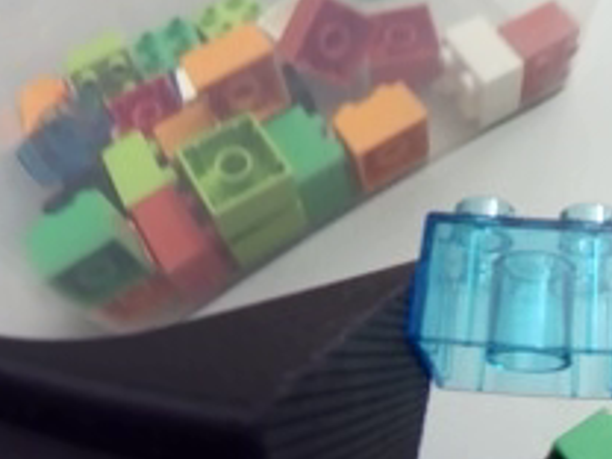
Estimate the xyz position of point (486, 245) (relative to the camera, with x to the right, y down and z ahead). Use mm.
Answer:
(23, 2, 85)

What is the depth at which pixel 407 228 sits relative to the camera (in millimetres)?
257

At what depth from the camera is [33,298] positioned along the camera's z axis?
0.910 ft

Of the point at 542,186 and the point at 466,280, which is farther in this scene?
the point at 542,186

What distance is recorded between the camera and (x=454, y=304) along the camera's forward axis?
8.4 cm

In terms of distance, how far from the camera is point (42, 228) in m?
0.18

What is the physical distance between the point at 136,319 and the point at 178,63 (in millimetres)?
116

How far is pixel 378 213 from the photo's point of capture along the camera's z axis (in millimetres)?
263

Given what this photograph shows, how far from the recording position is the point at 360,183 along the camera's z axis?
0.823 ft

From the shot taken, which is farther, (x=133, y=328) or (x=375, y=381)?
(x=133, y=328)

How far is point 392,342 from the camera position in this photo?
8.3cm

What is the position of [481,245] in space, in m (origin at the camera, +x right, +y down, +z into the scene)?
(0.023, 0.002, 0.085)

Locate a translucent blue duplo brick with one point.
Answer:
(531, 298)

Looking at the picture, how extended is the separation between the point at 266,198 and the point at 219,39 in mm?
78

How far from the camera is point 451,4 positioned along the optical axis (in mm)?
188

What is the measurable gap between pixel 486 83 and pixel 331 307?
182 millimetres

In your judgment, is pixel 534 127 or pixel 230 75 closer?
pixel 230 75
